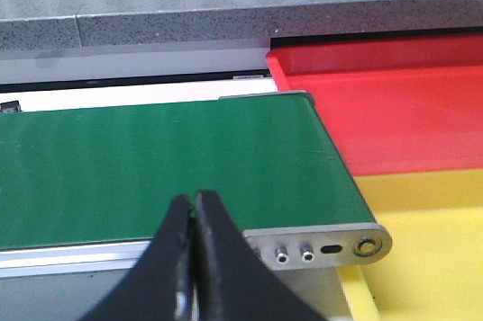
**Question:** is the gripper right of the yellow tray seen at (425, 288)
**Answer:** No.

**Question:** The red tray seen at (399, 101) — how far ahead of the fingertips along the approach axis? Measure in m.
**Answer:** Roughly 0.357 m.

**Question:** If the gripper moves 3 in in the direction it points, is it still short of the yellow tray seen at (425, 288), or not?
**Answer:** Yes.

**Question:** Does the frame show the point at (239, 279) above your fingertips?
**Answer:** No.

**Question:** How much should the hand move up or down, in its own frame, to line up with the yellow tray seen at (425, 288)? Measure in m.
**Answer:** Go 0.134 m down.

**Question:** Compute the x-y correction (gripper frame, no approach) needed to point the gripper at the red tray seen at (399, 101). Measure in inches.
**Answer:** The gripper should go 8.6 in to the right and 3.6 in down.

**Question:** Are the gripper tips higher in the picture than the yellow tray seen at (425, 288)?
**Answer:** Yes.

